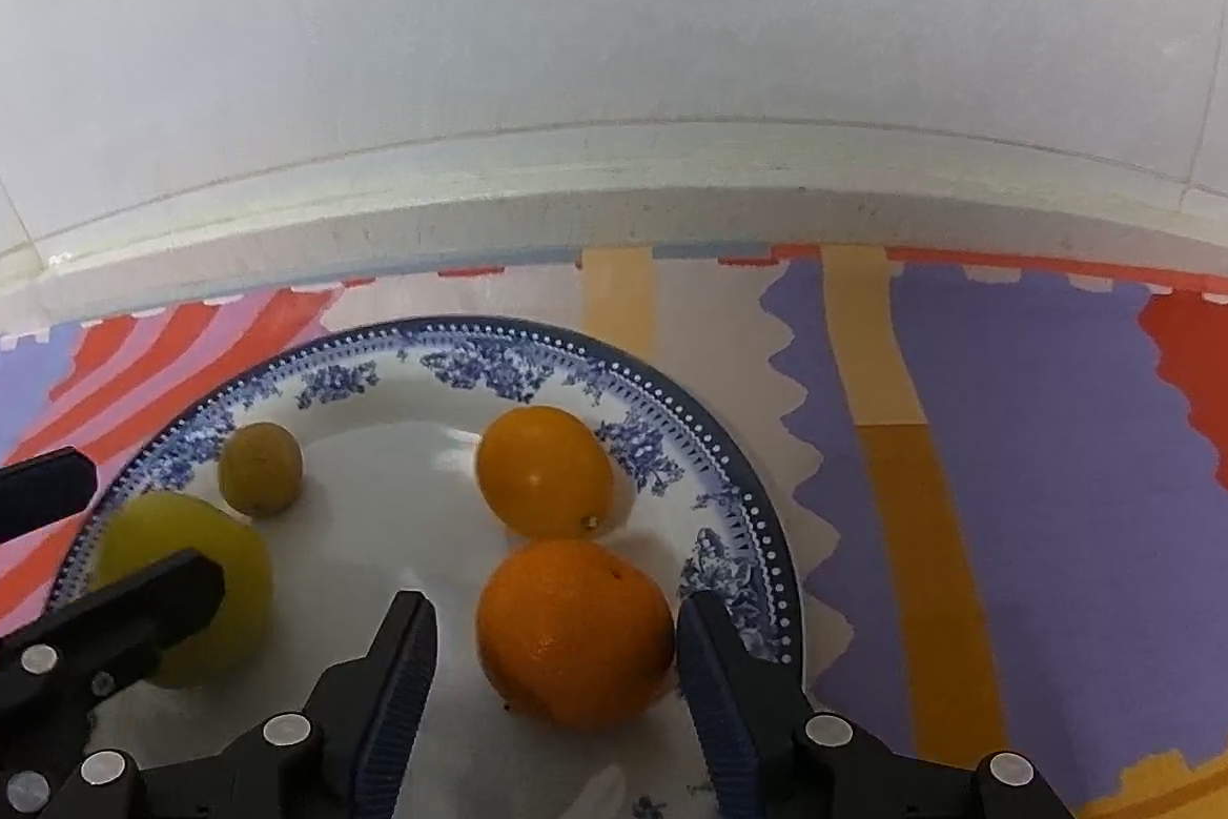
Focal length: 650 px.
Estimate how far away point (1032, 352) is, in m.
0.184
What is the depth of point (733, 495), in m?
0.157
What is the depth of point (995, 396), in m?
0.178
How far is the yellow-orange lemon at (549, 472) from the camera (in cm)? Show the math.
Physical size ≈ 3.4 cm
Endpoints: (476, 477), (614, 468)
Size in the image = √((614 − 476)² + (477 − 468)²) = 138 px
Depth = focal length × physical size ÷ size in the image = 650 × 3.4 ÷ 138 = 16.0 cm
